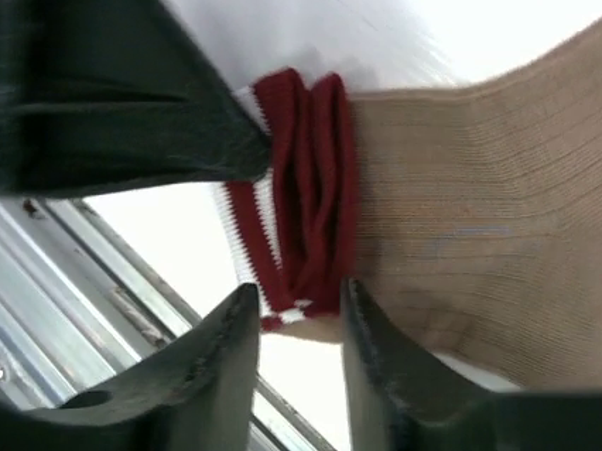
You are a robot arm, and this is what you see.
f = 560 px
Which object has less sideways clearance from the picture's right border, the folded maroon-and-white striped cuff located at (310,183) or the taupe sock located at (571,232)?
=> the taupe sock
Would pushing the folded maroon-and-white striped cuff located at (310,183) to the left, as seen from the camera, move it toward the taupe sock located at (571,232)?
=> no
